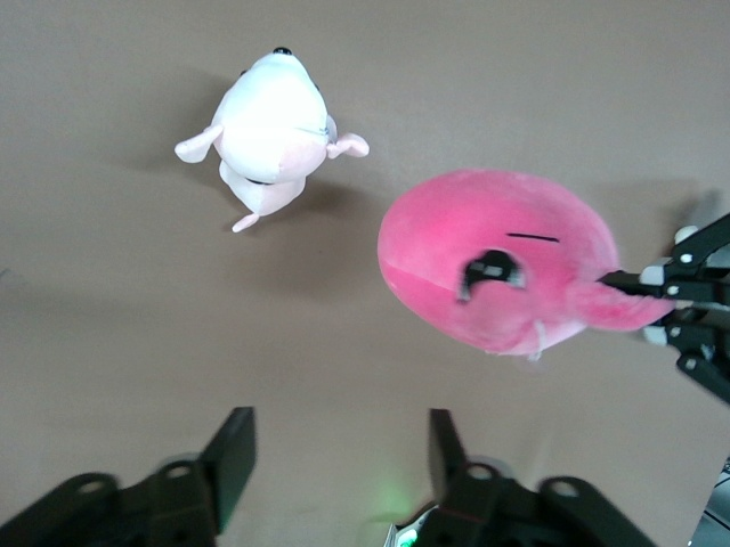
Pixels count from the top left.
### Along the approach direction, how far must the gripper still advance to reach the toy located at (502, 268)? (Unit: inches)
Approx. 6.7 in.

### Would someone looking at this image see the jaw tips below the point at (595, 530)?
No.

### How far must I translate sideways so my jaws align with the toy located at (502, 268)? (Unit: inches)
From here, 4.3 in to the right.

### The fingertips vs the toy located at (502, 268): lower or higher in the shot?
The fingertips are lower in the shot.

